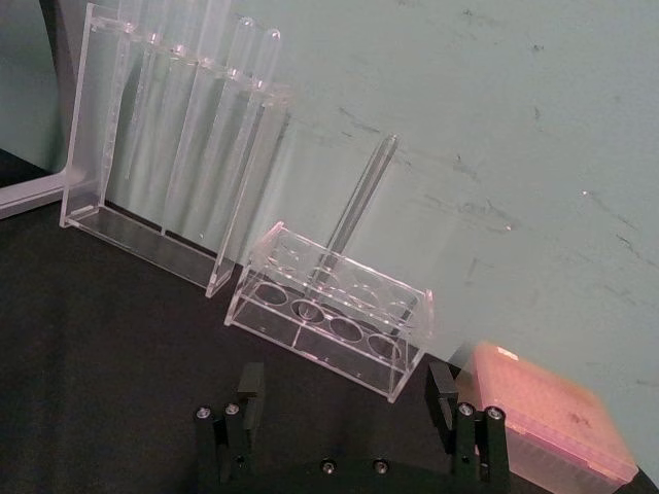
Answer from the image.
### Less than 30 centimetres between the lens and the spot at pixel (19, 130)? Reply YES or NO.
NO.

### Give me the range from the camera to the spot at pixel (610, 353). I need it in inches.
14.7 inches.

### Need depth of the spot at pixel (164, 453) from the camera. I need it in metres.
0.224 metres.

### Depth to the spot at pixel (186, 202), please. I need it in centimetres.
41.1 centimetres.

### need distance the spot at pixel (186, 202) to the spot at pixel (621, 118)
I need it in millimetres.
383 millimetres.

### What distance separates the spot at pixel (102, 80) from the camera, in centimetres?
33.2 centimetres.

